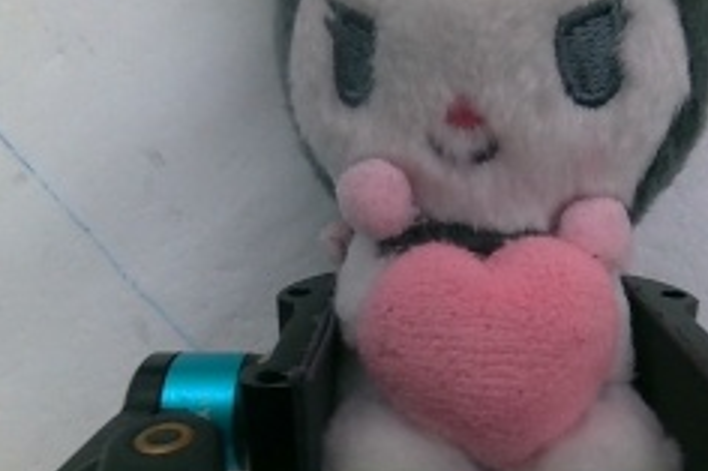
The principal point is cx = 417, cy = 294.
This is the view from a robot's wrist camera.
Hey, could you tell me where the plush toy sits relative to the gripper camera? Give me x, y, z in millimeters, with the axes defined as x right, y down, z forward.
(9, -26, 70)
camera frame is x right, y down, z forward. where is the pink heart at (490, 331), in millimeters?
(8, 4, 68)
